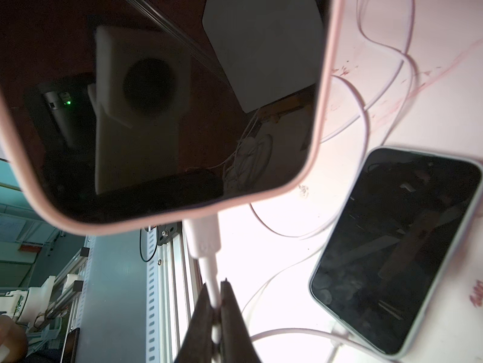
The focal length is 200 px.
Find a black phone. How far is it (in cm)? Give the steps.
Pixel: (415, 193)
Edges: (351, 332), (434, 154)
Apparent size = sqrt((434 - 351)**2 + (332 - 154)**2) = 196 px
Physical size ~ 14.7 cm
Distance = focal length * physical size / apparent size = 200 * 14.7 / 196 = 15.0 cm
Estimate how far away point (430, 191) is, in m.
0.16
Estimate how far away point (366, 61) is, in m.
0.24
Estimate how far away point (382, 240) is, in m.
0.17
